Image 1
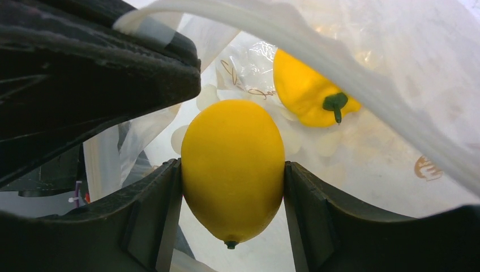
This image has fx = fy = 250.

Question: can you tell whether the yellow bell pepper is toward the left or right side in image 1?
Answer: right

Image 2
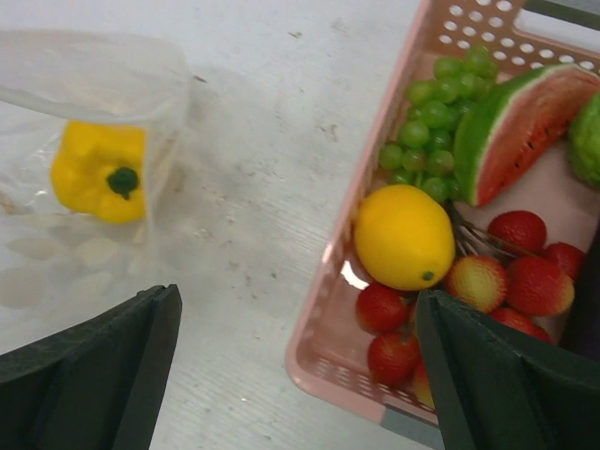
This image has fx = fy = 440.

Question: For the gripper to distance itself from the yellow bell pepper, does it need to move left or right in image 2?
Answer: right

